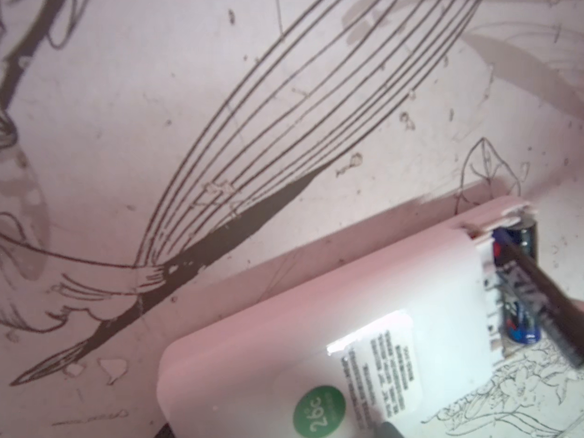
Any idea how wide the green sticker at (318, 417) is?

~0.6 inches

